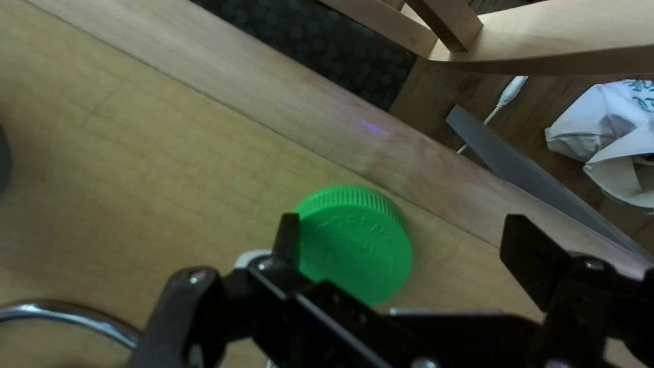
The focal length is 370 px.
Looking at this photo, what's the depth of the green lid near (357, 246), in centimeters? The camera is 16.6 centimeters from the green lid near (357, 246).
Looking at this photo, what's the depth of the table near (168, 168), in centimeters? The camera is 17.0 centimeters from the table near (168, 168).
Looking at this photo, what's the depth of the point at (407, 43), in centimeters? The camera is 45.6 centimeters from the point at (407, 43).
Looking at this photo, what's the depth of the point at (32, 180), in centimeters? The camera is 17.4 centimeters from the point at (32, 180).
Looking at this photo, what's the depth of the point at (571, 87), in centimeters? The camera is 92.7 centimeters from the point at (571, 87).
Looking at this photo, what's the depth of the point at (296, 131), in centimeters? The camera is 16.3 centimeters from the point at (296, 131).
